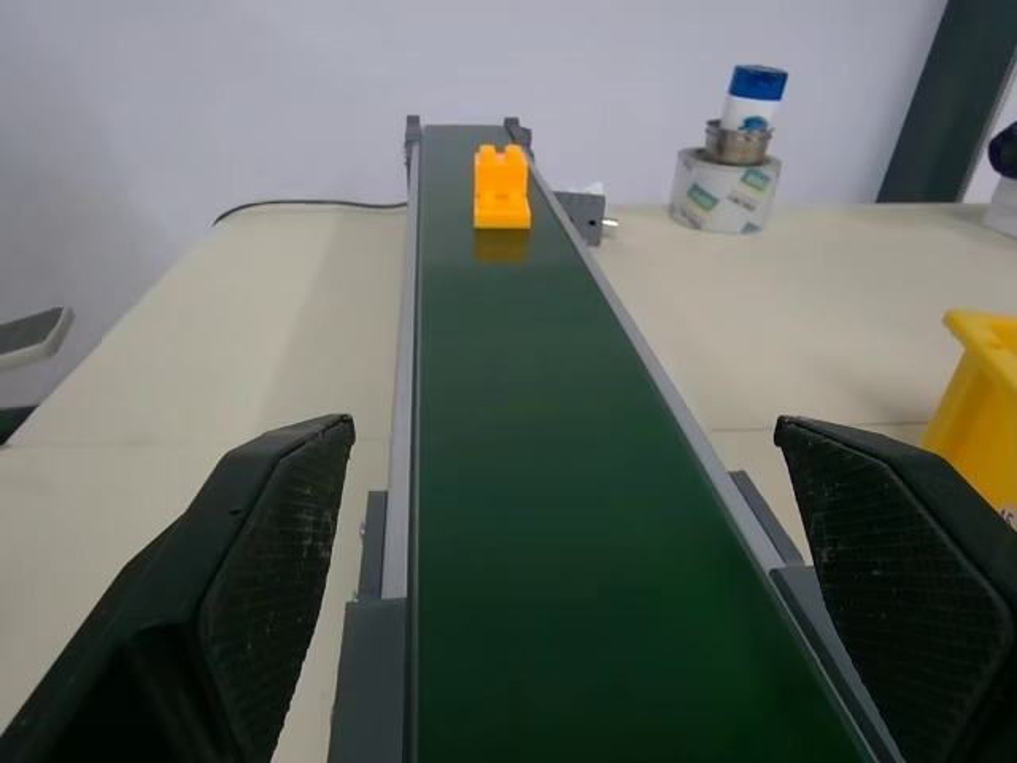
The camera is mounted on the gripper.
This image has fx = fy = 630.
How far does the block lie from the point of view of this shot? 34.0cm
For a two-finger grasp, how wide is the block? 2.9cm
